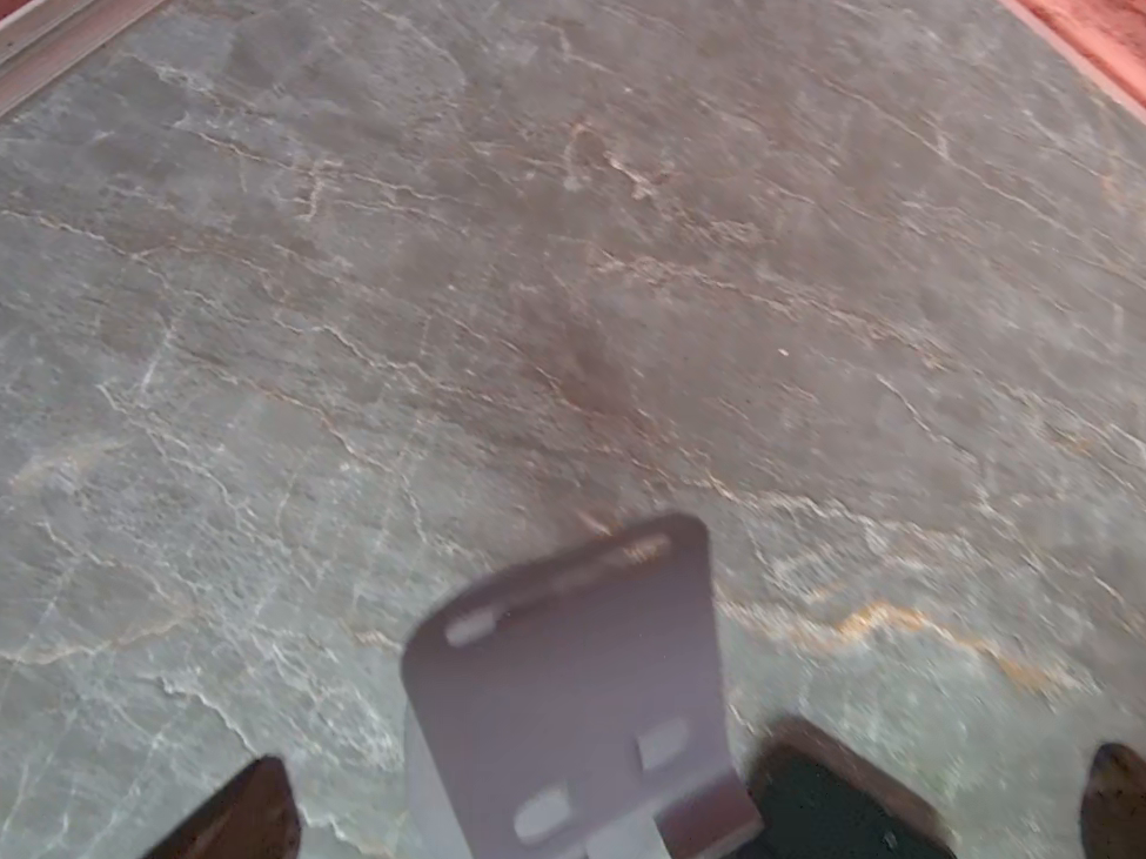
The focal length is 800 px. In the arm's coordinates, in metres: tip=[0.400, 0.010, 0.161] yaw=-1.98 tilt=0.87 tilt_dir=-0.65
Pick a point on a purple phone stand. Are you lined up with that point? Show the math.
Purple phone stand: pixel (561, 673)
Going straight down, the gripper lands at: (582, 751)
Error right in the picture: about -0.007 m
Error up in the picture: about 0.013 m
Picture right, in the arm's axes = (cos(yaw), sin(yaw)) = (cos(-1.98), sin(-1.98)) = (-0.398, -0.917)
Picture up, in the arm's axes = (-sin(yaw), cos(yaw)) = (0.917, -0.398)
Move = error right * picture right + error up * picture up = -0.007 * (-0.398, -0.917) + 0.013 * (0.917, -0.398) = (0.015, 0.001) m
Goal = tip + move = (0.400, 0.010) + (0.015, 0.001) = (0.415, 0.011) m
Distance to move = sqrt(0.015^2 + 0.001^2) = 0.015 m
Lined up (within 0.02 m)? 0.015 < 0.02, so yes
